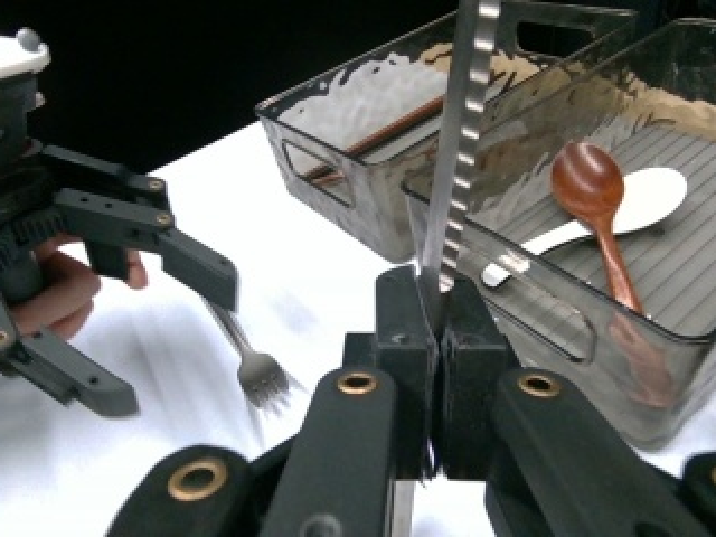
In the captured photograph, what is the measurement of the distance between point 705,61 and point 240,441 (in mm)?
391

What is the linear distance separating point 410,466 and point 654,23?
1442 millimetres

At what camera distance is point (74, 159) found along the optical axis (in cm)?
21.6

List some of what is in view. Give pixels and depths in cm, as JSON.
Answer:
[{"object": "brown spoon", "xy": [596, 202], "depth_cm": 28.3}, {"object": "white spoon", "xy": [638, 206], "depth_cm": 28.3}]

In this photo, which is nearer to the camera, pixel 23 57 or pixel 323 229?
pixel 23 57

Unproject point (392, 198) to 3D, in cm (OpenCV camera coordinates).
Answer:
(2.1, -4.1, 28.5)

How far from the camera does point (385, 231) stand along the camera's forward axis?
1.000ft

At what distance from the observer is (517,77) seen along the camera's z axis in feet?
1.534

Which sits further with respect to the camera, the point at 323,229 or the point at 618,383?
the point at 323,229

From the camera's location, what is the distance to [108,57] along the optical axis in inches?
22.19

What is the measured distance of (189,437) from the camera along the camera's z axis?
25.9 cm

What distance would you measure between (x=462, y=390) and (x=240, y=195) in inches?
15.13

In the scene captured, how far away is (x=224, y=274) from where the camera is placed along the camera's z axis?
19.9 cm

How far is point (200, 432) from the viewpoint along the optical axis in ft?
0.851

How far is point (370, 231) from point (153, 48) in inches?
17.35

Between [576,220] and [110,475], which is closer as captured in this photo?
[110,475]

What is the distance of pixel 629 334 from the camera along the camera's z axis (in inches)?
6.63

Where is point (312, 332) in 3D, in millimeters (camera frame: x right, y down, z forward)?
(-27, 38, 294)
